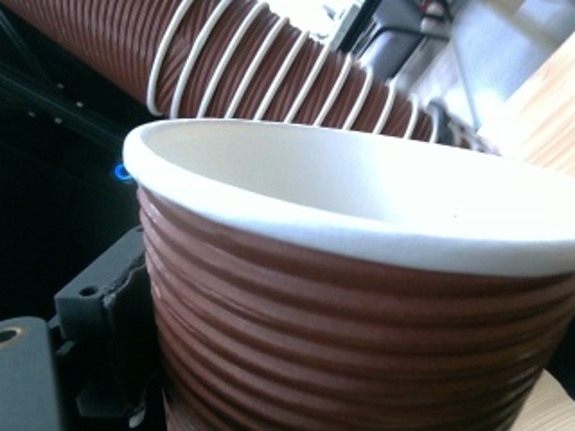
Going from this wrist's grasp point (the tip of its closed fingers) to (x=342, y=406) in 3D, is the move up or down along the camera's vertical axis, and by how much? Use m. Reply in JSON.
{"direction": "down", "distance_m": 0.019}

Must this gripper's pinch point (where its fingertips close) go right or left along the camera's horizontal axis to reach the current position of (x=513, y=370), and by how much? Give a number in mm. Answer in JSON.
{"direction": "right", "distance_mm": 18}

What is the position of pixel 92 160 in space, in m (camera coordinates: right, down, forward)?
(-0.678, -0.192, 1.396)

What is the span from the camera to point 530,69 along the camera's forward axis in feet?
5.485

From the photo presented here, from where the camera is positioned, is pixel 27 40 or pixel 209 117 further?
pixel 27 40

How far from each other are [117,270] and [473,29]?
10.247 feet

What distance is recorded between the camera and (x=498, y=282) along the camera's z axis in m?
0.045

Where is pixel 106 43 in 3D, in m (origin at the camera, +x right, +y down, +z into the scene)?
(-0.092, -0.088, 0.204)

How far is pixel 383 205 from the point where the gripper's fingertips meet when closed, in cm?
2.4

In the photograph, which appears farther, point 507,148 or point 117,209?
point 117,209

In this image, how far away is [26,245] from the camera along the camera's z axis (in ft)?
4.024

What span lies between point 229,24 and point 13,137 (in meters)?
1.416

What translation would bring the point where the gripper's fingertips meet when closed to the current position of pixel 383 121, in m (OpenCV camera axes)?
(0.036, -0.056, 0.092)

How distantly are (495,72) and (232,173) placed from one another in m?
2.297

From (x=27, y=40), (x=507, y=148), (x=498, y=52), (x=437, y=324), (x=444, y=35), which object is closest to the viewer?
(x=437, y=324)

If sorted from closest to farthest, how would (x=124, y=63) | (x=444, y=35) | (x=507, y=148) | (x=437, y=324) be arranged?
(x=437, y=324) → (x=124, y=63) → (x=507, y=148) → (x=444, y=35)

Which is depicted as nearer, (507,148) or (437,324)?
(437,324)

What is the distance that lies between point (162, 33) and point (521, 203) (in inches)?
7.00

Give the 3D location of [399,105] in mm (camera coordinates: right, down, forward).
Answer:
(61, -60, 209)

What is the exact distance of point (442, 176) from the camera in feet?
0.371

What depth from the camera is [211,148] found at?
0.100 meters

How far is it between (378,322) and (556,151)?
13.12 inches

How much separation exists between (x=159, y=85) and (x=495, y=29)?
2.650 meters

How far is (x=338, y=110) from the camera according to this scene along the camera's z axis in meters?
0.202

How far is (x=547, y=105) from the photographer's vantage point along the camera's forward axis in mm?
341

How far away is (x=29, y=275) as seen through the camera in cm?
121.2

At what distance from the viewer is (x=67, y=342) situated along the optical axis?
0.065 meters
